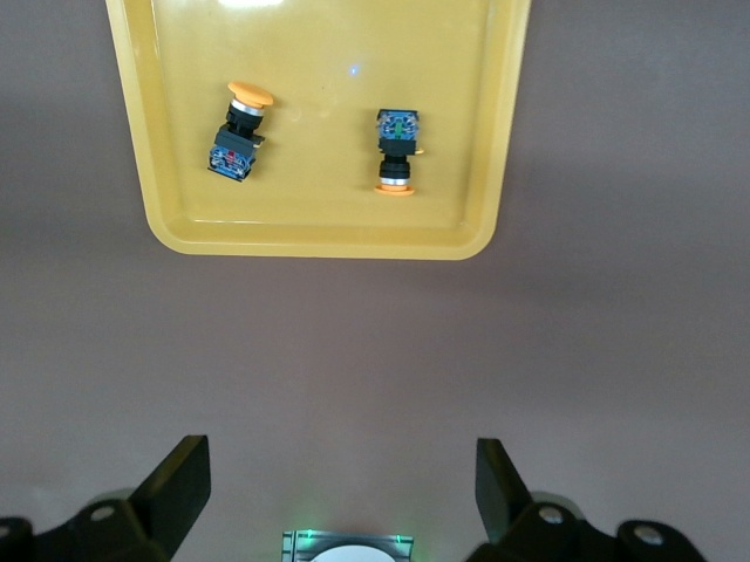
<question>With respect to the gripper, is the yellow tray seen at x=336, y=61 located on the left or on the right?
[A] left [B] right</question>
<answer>A</answer>
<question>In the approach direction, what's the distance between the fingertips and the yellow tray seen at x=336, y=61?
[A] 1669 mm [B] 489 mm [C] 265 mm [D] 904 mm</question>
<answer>C</answer>
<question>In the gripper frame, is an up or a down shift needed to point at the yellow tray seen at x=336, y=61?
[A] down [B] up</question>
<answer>B</answer>
